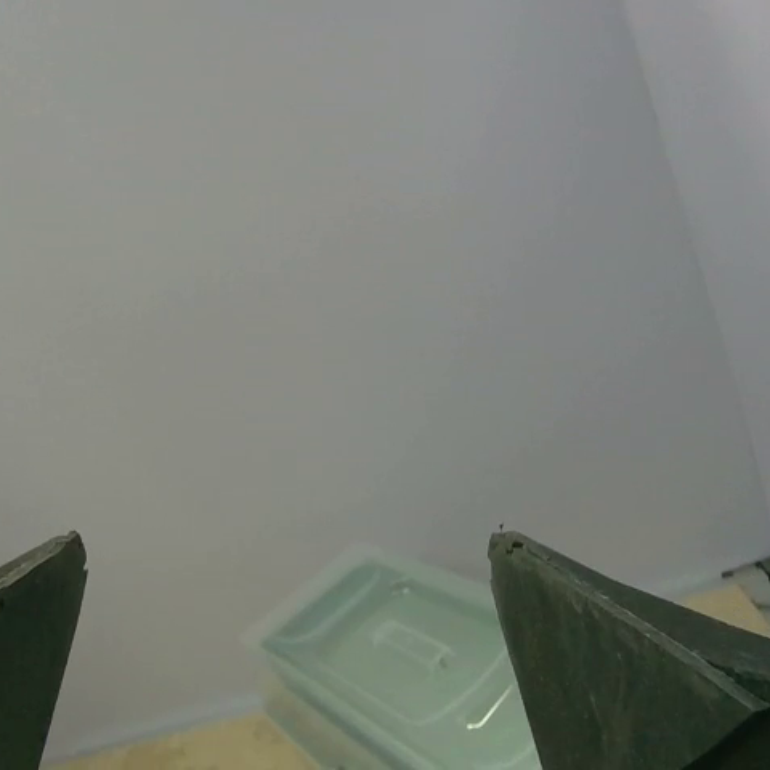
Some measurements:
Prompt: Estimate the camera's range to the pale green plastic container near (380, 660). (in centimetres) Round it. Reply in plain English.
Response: The depth is 62 cm.

